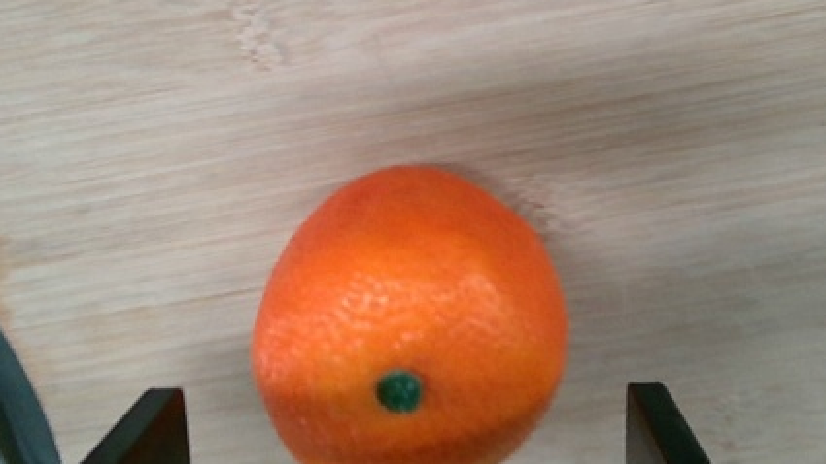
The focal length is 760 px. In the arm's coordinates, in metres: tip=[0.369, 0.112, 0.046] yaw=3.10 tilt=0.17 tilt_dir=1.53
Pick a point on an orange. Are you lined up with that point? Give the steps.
Orange: pixel (409, 334)
Where the gripper would land: (409, 434)
Offset right in the image ≈ 0.002 m
Offset up in the image ≈ 0.029 m
Image right, in the arm's axes = (cos(yaw), sin(yaw)) = (cos(3.10), sin(3.10)) = (-0.999, 0.042)
Image up, in the arm's axes = (-sin(yaw), cos(yaw)) = (-0.042, -0.999)
Move = offset right × image right + offset up × image up = 0.002 × (-0.999, 0.042) + 0.029 × (-0.042, -0.999) = (-0.003, -0.029) m
Goal = tip + move = (0.369, 0.112) + (-0.003, -0.029) = (0.366, 0.083) m
Length of the move = √((-0.003)² + (-0.029)²) = 0.029 m
Lined up (within 0.02 m)? 0.029 ≥ 0.02, so no
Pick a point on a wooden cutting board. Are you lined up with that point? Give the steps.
Wooden cutting board: pixel (758, 63)
Where the gripper would land: (409, 434)
Offset right in the image ≈ 0.086 m
Offset up in the image ≈ 0.074 m
Image right, in the arm's axes = (cos(yaw), sin(yaw)) = (cos(3.10), sin(3.10)) = (-0.999, 0.042)
Image up, in the arm's axes = (-sin(yaw), cos(yaw)) = (-0.042, -0.999)
Move = offset right × image right + offset up × image up = 0.086 × (-0.999, 0.042) + 0.074 × (-0.042, -0.999) = (-0.089, -0.070) m
Goal = tip + move = (0.369, 0.112) + (-0.089, -0.070) = (0.280, 0.042) m
Length of the move = √((-0.089)² + (-0.070)²) = 0.113 m
Lined up (within 0.02 m)? 0.113 ≥ 0.02, so no
